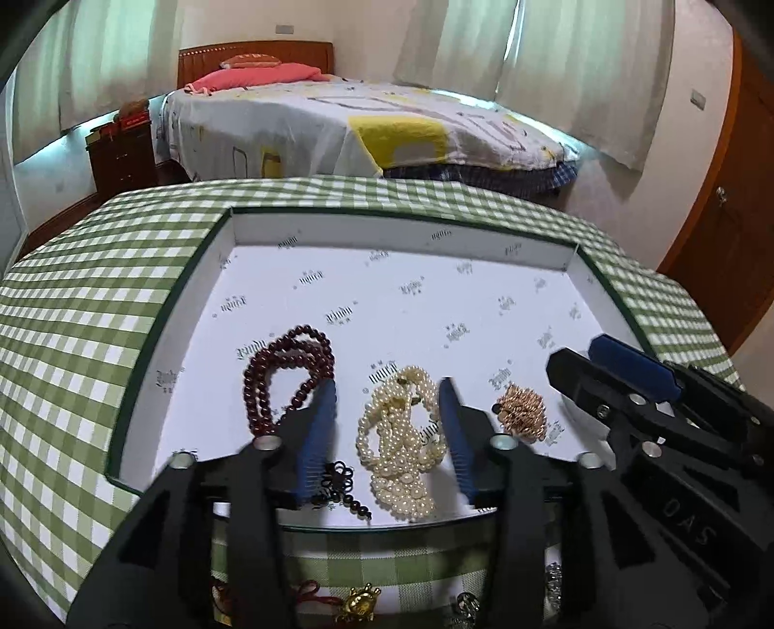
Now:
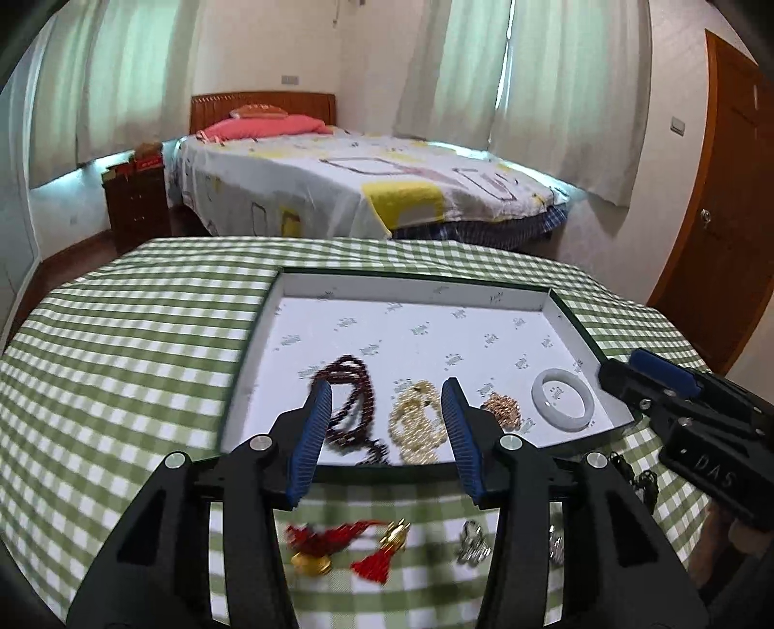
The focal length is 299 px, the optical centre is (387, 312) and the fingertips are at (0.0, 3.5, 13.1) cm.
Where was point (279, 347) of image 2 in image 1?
[218, 313]
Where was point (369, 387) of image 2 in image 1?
[330, 375]
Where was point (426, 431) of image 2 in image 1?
[413, 450]
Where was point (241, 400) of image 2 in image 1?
[154, 389]
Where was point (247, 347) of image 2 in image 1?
[169, 314]
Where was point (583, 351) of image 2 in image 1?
[618, 325]
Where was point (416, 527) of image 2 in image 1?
[392, 593]
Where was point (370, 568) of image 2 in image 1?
out of view
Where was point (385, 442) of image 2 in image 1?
[350, 465]
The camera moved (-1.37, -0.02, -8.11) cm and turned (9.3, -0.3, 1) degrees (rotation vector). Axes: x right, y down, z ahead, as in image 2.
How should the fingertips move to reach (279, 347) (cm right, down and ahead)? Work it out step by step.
Match in image 1: (218, 313)
Lens distortion: too large to triangulate
Estimated depth: about 25.3 cm
Right of the camera: about -9.6 cm
Down from the camera: about 3.1 cm
Offset = (right, down, depth) - fingertips = (-9.6, 3.1, 25.3) - (0.0, 3.5, 13.1) = (-9.6, -0.4, 12.2) cm
If I closed now, would that point be between the fingertips? no
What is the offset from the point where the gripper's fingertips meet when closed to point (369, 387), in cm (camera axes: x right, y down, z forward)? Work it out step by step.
Match in image 1: (330, 375)
Lens distortion: small
Without the rotation = (330, 375) rotated by (-9.3, 0.3, -1) degrees = (330, 429)
Parallax in y = 429 - 387 = 42 px
Pixels from centre = 429 - 312 = 117 px
Depth = (focal length * move down - pixels from centre * move ahead) / parallax = (299 * (-0.02) - 117 * (-8.11)) / 42 = (-5.98 - (-948.87)) / 42 = 942.89 / 42 = 22.4 cm
Right of the camera: about -1.4 cm
Down from the camera: about 5.8 cm
Offset = (right, down, depth) - fingertips = (-1.4, 5.8, 22.4) - (0.0, 3.5, 13.1) = (-1.4, 2.3, 9.3) cm
If I closed now, would that point be between the fingertips? no
